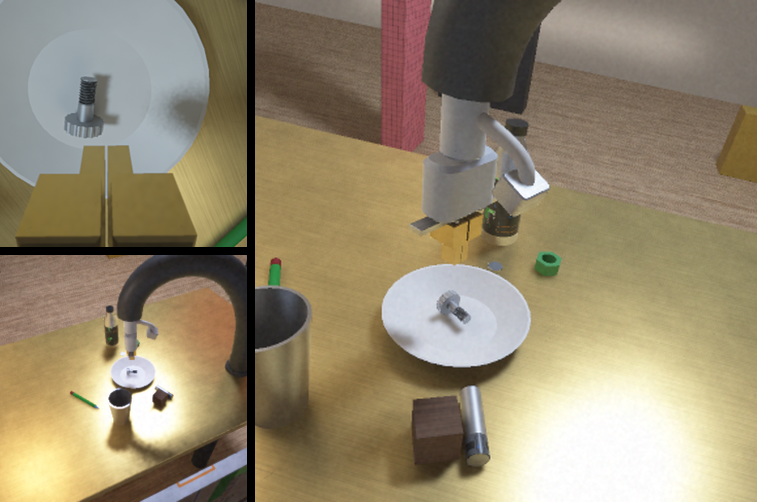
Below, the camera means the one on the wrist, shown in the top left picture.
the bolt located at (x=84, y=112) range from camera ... 0.177 m
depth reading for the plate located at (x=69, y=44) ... 0.178 m
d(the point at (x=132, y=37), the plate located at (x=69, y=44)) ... 0.044 m
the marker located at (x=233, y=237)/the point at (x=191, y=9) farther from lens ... the marker located at (x=233, y=237)
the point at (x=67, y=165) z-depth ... 0.207 m
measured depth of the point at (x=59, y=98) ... 0.193 m
